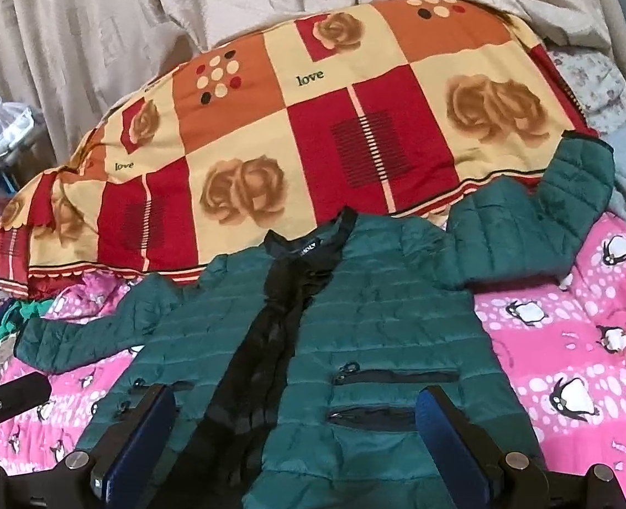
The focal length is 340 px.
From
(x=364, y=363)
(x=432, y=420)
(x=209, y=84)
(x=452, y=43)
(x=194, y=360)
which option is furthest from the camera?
(x=209, y=84)

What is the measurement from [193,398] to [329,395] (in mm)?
139

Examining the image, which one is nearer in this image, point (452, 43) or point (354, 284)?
point (354, 284)

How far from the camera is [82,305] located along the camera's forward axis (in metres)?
0.640

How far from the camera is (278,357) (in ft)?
1.122

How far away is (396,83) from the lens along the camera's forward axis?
588mm

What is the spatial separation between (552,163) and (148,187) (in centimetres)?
85.6

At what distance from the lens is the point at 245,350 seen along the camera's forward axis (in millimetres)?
359

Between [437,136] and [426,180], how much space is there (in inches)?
3.43

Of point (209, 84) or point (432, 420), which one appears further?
point (209, 84)

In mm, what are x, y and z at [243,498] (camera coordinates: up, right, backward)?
(-168, -47, -189)

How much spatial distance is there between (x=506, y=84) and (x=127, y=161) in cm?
88.5

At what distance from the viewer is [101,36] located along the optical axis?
0.867 metres

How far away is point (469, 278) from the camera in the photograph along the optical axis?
374 millimetres

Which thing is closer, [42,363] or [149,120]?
[42,363]

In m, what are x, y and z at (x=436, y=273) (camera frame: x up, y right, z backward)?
(-0.021, 0.161, -0.425)

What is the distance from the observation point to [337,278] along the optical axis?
494mm

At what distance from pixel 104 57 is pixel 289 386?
1.279 metres

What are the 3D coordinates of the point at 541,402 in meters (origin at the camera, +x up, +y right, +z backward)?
(-0.121, 0.205, -0.230)

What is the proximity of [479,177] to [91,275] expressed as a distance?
32.61 inches

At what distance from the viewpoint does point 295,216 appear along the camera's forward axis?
0.644m

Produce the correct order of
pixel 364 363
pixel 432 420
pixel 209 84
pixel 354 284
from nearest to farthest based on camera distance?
pixel 432 420 < pixel 364 363 < pixel 354 284 < pixel 209 84

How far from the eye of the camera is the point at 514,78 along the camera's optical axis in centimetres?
49.6
